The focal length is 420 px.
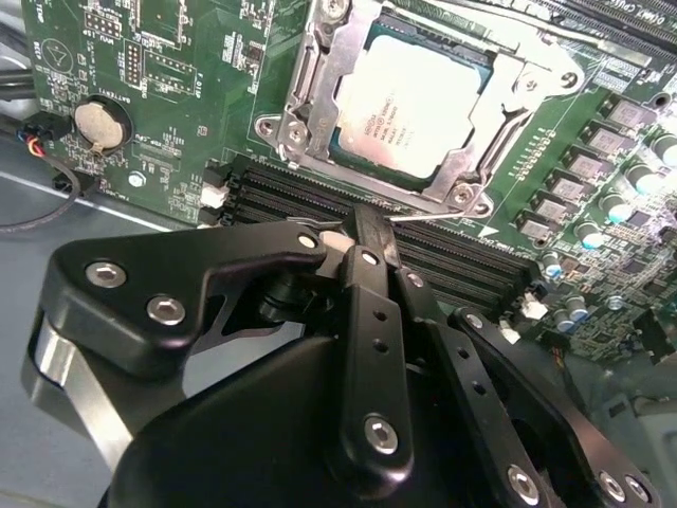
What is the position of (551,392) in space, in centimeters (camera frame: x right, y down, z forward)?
(5.1, 3.4, 9.9)

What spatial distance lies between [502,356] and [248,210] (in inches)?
4.90

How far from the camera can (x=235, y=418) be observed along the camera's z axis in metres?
0.063

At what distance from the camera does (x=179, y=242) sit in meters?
0.086

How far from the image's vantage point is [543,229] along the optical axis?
171 mm

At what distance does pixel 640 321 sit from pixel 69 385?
234 millimetres

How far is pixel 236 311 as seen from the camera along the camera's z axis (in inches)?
4.10

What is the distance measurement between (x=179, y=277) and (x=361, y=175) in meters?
0.106

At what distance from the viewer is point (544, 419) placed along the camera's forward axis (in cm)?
9.3

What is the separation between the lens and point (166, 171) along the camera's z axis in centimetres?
18.9

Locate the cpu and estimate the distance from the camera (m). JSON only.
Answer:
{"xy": [414, 100], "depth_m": 0.145}

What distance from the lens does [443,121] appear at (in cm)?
14.9

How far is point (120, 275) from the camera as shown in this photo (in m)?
0.071

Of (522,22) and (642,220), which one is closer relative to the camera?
(522,22)

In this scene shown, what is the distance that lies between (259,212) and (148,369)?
126 mm

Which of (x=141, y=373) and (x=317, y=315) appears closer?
(x=141, y=373)

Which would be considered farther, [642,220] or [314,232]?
[642,220]

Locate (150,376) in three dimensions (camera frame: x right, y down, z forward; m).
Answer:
(-0.030, 0.020, 0.068)
